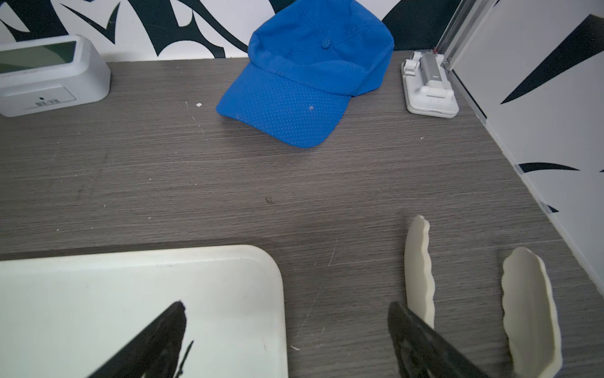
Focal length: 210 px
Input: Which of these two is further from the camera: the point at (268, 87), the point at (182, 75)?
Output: That would be the point at (182, 75).
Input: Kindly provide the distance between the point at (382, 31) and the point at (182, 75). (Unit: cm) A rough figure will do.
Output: I'd say 30 cm.
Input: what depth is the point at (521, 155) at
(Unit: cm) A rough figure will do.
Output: It's roughly 30 cm from the lens.
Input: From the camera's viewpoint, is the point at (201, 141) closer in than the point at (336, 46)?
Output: Yes
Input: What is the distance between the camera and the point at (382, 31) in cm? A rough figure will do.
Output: Somewhere near 29 cm.
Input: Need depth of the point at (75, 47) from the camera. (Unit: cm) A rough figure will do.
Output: I'd estimate 28 cm.
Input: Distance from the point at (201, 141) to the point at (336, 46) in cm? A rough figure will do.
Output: ~25 cm
